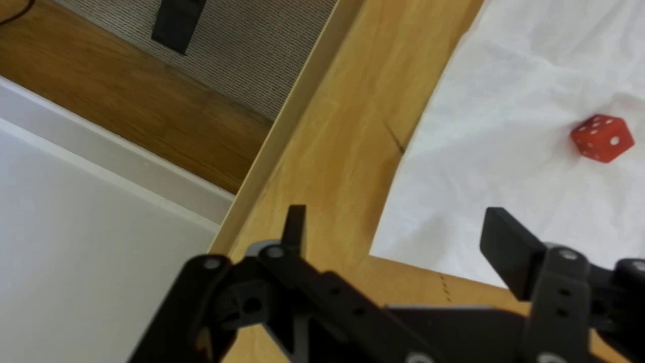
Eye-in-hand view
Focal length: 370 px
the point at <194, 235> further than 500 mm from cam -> Yep.
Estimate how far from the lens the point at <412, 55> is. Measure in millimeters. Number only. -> 162
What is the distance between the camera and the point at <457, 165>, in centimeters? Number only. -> 17.5
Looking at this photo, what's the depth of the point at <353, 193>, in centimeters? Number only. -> 17.9
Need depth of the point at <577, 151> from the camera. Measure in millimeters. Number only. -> 175
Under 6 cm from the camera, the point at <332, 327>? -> Nope.
